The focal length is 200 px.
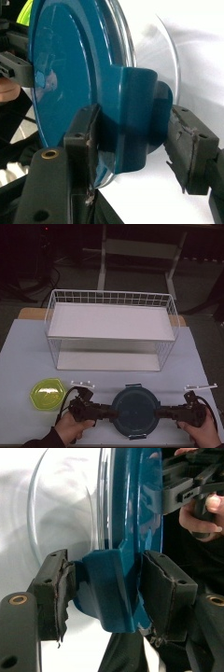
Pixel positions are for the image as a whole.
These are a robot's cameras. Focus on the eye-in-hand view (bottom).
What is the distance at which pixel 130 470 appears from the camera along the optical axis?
0.312ft

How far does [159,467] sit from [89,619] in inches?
5.65

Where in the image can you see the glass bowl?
[66, 518]

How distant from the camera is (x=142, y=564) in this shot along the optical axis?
10.3cm

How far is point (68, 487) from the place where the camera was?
232mm

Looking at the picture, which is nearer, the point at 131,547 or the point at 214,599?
the point at 214,599

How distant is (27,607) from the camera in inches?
2.47

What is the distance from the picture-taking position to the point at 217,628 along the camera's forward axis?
0.056m

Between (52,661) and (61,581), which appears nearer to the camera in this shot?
(61,581)

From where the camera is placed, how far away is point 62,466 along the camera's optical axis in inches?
9.40

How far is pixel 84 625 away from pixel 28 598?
0.109 meters

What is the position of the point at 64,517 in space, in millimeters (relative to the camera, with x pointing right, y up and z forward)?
(-50, 45, 208)

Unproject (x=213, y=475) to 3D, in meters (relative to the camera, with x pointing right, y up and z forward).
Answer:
(0.098, 0.083, 0.212)

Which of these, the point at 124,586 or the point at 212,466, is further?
the point at 212,466

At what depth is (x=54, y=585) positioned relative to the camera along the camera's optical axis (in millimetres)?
73

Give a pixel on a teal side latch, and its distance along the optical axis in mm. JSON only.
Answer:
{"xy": [108, 588], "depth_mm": 92}

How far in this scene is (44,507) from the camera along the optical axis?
18.8 cm

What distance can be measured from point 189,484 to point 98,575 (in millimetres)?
154

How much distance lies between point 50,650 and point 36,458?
19.0cm
